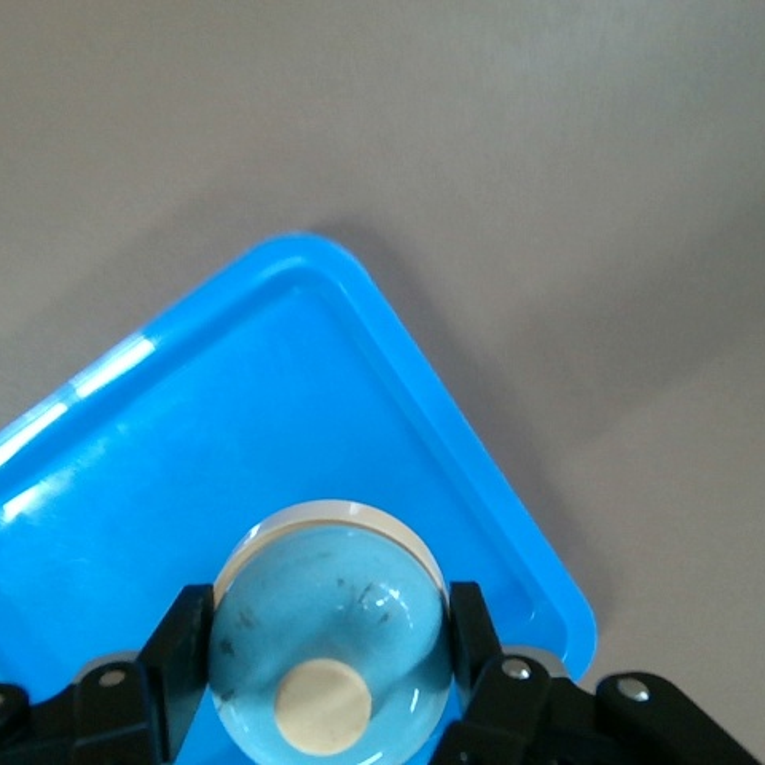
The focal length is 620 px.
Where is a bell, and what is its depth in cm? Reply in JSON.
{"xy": [327, 638], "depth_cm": 13.0}
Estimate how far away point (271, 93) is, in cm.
28.8
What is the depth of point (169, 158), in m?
0.296
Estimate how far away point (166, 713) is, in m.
0.119
